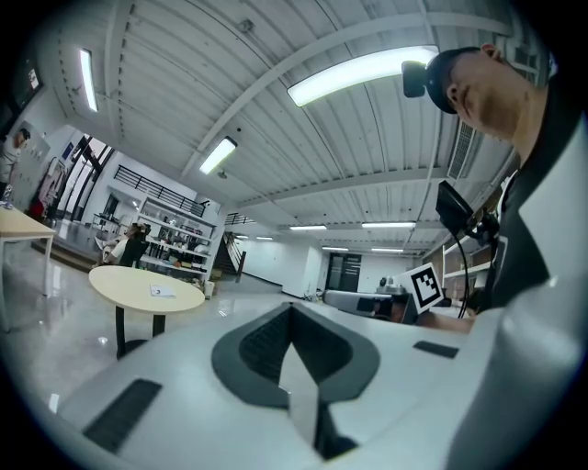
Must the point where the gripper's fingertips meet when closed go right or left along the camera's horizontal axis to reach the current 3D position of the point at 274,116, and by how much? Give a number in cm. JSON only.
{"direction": "left", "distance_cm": 21.8}

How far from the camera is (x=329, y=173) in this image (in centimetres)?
222.7

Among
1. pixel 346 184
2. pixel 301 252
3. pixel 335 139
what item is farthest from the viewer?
pixel 301 252

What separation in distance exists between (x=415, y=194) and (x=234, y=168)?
3.590 m

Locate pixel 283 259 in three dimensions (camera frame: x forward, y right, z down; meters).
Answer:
(6.147, -0.357, 1.123)

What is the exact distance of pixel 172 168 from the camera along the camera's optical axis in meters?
2.663

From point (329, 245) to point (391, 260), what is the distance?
3.070 meters

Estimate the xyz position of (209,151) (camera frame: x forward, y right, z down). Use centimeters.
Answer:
(214.2, -151.8, -154.5)

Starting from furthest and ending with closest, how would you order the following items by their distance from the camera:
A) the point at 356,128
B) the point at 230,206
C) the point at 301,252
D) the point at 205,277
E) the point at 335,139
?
the point at 301,252
the point at 230,206
the point at 205,277
the point at 335,139
the point at 356,128

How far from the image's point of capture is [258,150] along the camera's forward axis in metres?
2.008

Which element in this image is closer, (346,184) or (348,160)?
(348,160)

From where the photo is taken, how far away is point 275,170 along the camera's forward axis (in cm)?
246.4

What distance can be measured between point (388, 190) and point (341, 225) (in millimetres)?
2053

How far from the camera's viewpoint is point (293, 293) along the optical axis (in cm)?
562.6

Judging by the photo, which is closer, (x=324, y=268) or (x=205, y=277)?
(x=205, y=277)

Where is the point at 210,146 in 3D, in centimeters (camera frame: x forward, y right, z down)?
(199.7, -141.7, -155.7)

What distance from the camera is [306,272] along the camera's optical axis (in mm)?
5618

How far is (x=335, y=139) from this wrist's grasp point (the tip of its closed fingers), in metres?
2.048

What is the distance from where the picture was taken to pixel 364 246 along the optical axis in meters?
5.293

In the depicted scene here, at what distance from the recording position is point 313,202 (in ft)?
11.035

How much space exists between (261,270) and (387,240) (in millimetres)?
5676

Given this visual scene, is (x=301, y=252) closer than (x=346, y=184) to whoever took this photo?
No

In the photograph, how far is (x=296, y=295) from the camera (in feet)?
18.176

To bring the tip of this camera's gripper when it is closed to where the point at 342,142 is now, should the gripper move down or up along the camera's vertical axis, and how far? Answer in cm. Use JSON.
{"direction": "up", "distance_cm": 128.2}

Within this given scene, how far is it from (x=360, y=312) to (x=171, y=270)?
159.56 inches

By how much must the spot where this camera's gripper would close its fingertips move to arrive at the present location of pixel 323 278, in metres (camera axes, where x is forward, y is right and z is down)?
(6.608, 1.634, 2.188)

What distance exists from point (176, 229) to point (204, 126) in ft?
7.096
